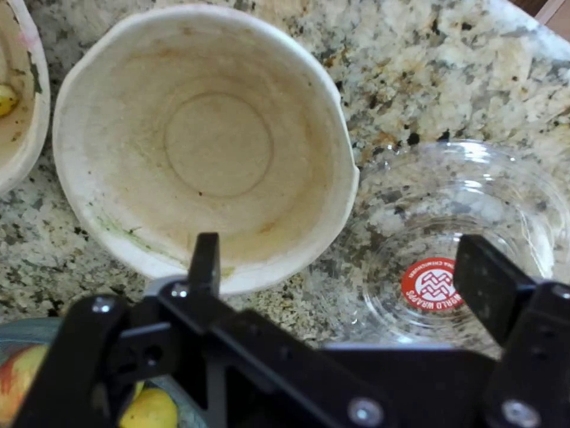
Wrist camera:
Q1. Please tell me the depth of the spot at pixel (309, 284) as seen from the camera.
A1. Approx. 40.8 centimetres

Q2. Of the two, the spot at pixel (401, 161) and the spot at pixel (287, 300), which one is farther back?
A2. The spot at pixel (287, 300)

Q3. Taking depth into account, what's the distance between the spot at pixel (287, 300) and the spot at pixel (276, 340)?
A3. Approx. 33.4 centimetres

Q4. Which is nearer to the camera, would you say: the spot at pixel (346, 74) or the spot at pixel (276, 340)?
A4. The spot at pixel (276, 340)

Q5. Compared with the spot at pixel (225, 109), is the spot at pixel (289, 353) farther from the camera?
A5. No

